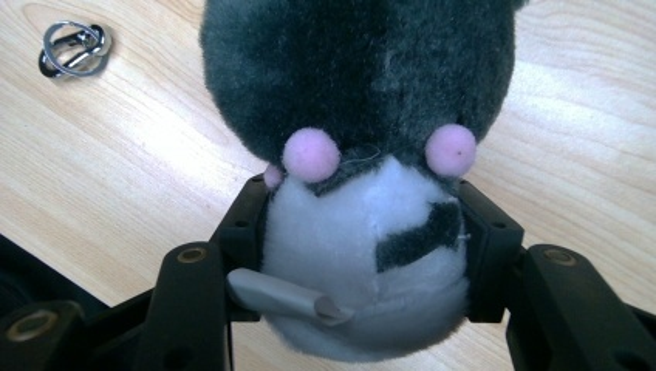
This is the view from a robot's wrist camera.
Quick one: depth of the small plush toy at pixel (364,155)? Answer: 7.4 cm or so.
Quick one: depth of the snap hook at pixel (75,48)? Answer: 20.4 cm or so.
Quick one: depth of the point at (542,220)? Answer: 18.2 cm or so.
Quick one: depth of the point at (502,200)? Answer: 18.3 cm or so.
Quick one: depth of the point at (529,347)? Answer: 6.5 cm or so.
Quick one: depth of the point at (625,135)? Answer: 17.3 cm or so.
